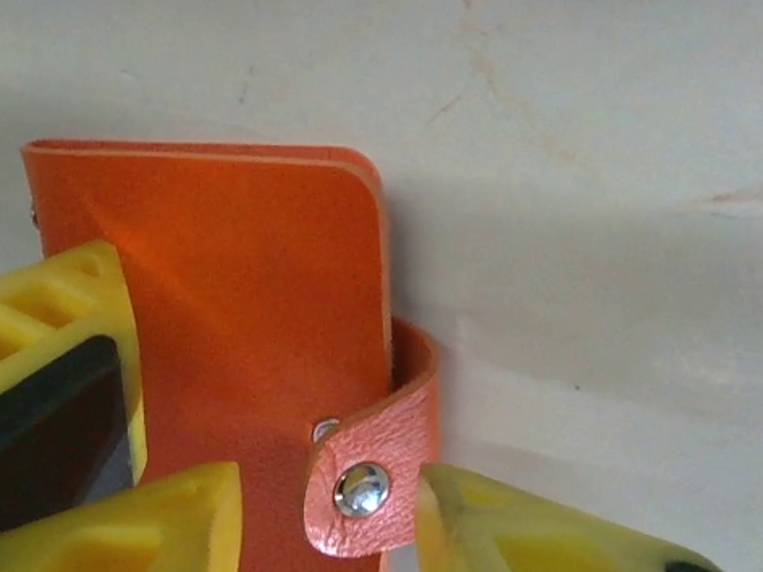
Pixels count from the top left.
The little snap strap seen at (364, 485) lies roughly 12 mm from the fingertips.
